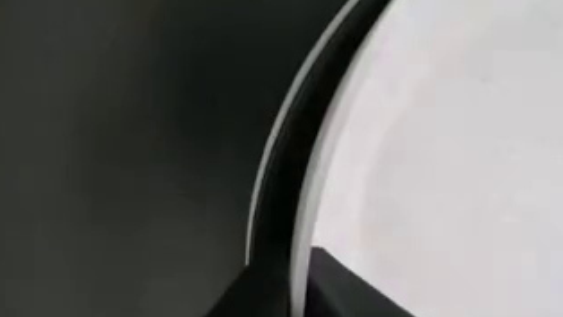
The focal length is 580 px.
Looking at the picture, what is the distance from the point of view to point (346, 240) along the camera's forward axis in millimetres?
119

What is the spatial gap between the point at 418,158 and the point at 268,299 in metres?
0.054

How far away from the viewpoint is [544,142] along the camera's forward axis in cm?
12.9

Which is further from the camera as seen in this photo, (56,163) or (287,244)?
(56,163)

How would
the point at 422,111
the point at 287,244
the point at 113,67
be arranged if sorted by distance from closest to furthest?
the point at 287,244 < the point at 422,111 < the point at 113,67

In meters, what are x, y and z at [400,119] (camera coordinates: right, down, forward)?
(0.024, -0.008, 0.119)

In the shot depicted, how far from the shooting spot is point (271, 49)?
0.158 m

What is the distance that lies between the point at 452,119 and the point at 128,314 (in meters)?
0.110

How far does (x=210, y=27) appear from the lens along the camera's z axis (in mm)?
155

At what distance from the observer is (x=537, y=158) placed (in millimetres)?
129

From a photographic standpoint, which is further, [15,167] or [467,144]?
[15,167]

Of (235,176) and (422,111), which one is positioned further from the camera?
(235,176)

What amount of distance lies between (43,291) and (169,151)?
0.058 metres

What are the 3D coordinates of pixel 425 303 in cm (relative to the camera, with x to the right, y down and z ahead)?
(3.1, 3.1, 12.5)

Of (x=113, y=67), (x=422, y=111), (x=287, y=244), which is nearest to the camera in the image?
(x=287, y=244)

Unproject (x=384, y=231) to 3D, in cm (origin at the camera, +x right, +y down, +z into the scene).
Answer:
(2.1, 1.5, 12.1)

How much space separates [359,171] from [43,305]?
0.356 ft

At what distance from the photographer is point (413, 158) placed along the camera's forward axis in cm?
12.1

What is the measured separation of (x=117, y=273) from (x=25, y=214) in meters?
0.031

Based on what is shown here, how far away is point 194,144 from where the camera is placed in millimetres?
162

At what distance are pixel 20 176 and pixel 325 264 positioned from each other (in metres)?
0.103

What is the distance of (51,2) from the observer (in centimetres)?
15.0

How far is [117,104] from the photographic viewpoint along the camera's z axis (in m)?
0.157
